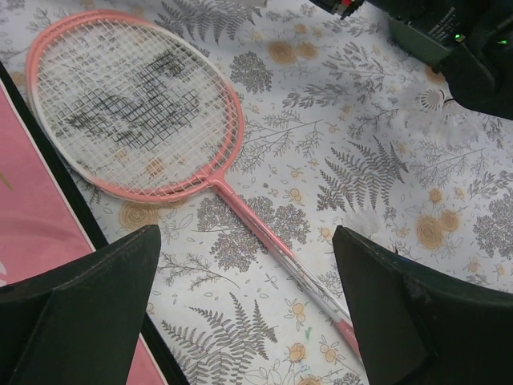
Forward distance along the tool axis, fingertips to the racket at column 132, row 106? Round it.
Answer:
Something like 0.22 metres.
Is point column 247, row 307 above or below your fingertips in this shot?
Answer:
In the shot, point column 247, row 307 is below the fingertips.
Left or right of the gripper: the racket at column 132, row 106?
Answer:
Easy: left.
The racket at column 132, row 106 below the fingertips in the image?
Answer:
No.
